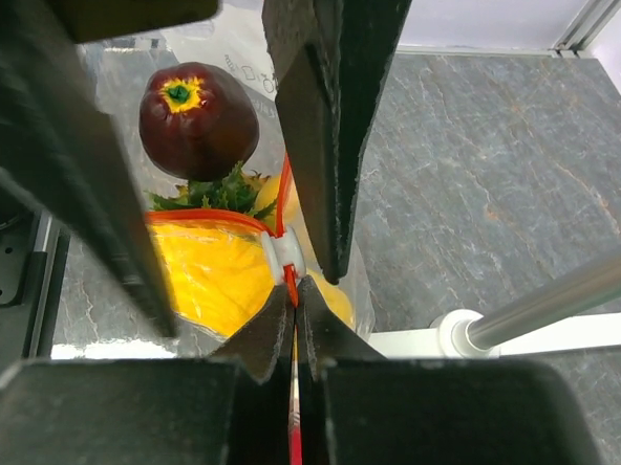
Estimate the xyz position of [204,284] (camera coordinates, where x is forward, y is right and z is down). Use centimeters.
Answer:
(19.3, -5.0, 2.4)

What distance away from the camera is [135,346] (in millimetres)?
347

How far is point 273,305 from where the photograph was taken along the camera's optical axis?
112 millimetres

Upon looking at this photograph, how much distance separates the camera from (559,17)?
2.089ft

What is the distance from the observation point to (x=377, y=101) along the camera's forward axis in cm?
8.0

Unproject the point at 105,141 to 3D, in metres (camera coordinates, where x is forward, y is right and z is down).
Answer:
(0.090, -0.046, -0.020)

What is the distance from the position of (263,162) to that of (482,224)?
248 mm

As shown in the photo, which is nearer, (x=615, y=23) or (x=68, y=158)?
(x=68, y=158)

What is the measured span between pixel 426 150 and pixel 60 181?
0.468 m

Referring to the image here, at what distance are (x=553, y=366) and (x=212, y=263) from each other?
356 millimetres

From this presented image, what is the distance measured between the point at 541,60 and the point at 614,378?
44.8 centimetres

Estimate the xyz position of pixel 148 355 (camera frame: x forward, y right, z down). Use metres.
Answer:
(0.344, -0.138, 0.105)

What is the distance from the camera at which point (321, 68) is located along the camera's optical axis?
3.01 inches

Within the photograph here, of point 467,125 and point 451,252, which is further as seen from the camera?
point 467,125

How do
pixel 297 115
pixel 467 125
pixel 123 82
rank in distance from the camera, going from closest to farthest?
pixel 297 115 < pixel 123 82 < pixel 467 125

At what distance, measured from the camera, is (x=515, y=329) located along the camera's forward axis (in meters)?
0.292

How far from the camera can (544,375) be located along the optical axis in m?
0.034

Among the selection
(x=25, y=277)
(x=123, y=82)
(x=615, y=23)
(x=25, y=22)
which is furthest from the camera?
(x=615, y=23)

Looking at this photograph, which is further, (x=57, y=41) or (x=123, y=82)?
(x=123, y=82)

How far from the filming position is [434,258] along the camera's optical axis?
0.424 meters

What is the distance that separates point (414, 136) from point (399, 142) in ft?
0.079

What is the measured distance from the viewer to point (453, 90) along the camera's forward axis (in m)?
0.545

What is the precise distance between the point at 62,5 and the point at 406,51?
553 mm
